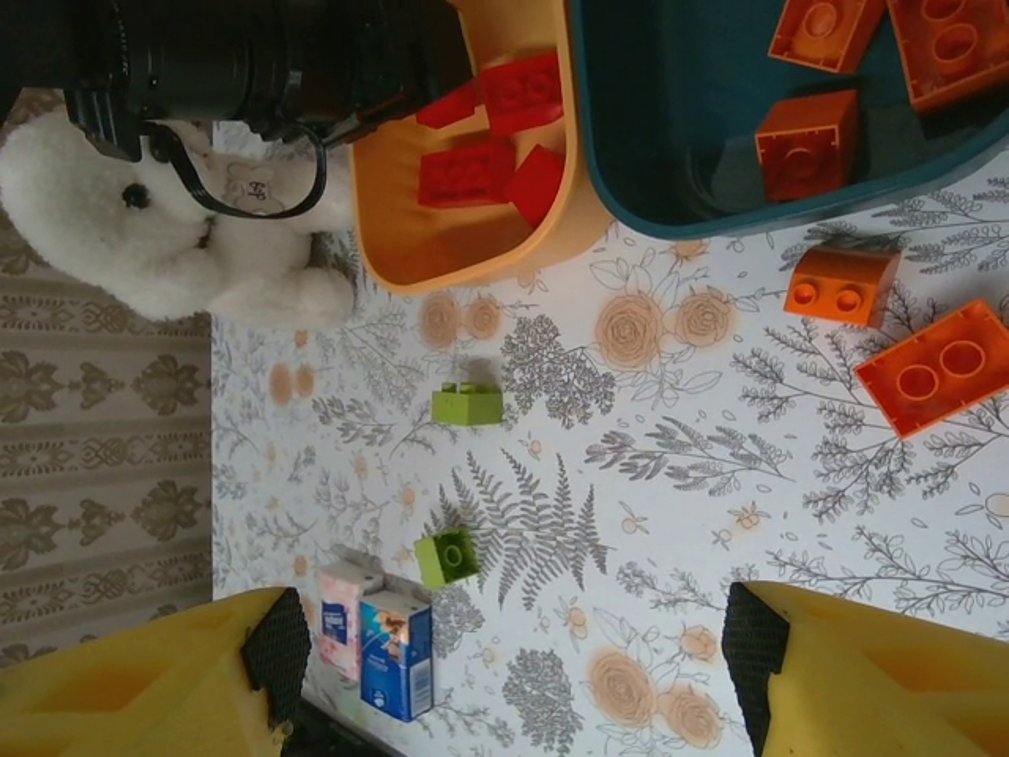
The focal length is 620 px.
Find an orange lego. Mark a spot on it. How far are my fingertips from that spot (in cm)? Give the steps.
Where the fingertips would meet: pixel (517, 612), depth ≈ 9.3 cm
Orange lego: pixel (951, 366), depth ≈ 21.9 cm
Ahead = object depth - fingertip depth = 21.9 - 9.3 = 12.6 cm
Right of the fingertips ≈ 15.8 cm
Down from the fingertips ≈ -4.0 cm
Total distance = sqrt(ahead^2 + right^2 + down^2) = sqrt(12.6^2 + 15.8^2 + (-4.0)^2) = 20.6 cm
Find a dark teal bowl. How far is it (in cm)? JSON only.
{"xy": [678, 78], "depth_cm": 30.3}
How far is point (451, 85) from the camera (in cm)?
31.0
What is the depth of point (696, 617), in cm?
30.5
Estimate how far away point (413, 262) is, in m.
0.387
